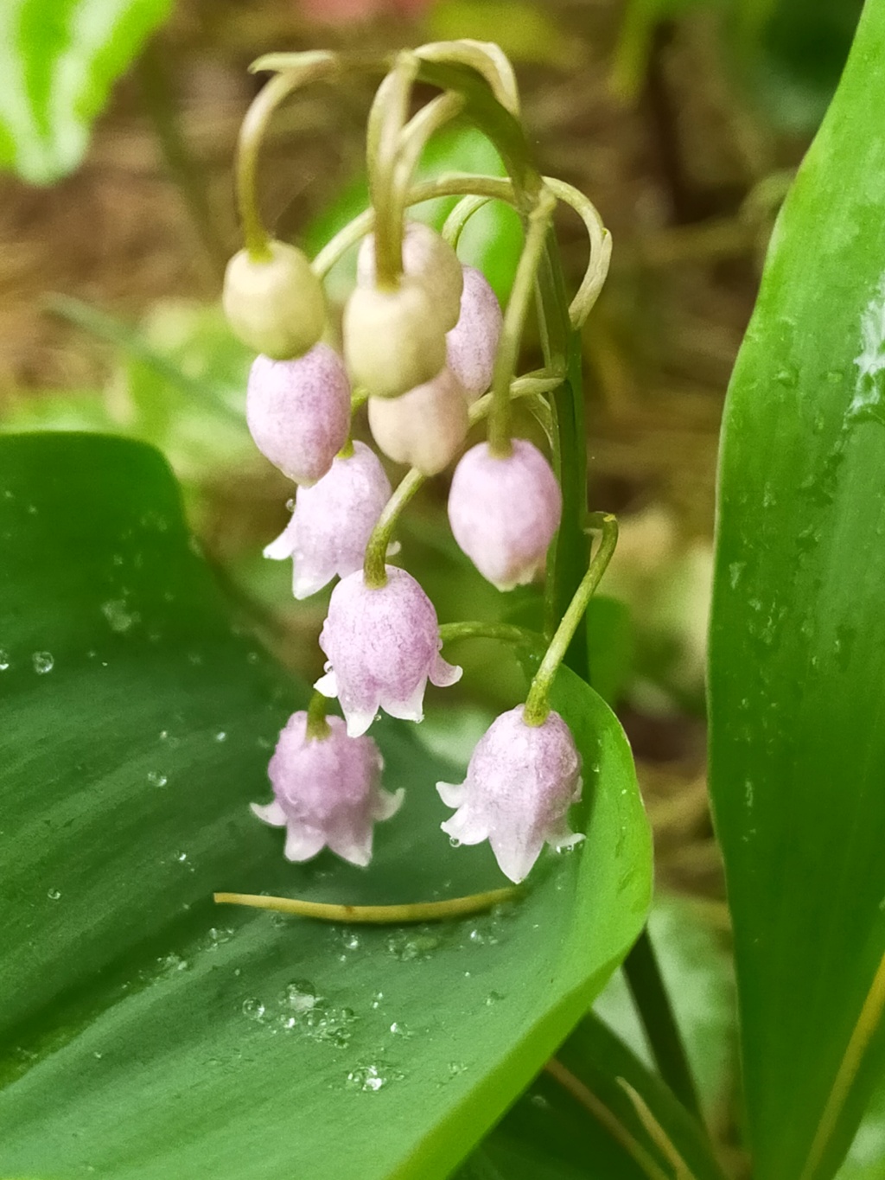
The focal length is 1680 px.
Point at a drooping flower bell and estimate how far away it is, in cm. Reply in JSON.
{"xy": [517, 792], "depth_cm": 7.9}
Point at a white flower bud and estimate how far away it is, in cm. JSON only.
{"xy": [474, 335], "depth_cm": 7.9}
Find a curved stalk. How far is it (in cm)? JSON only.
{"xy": [373, 911], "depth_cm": 8.8}
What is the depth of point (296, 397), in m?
0.074
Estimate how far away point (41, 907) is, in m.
0.082
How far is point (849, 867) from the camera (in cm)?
8.9
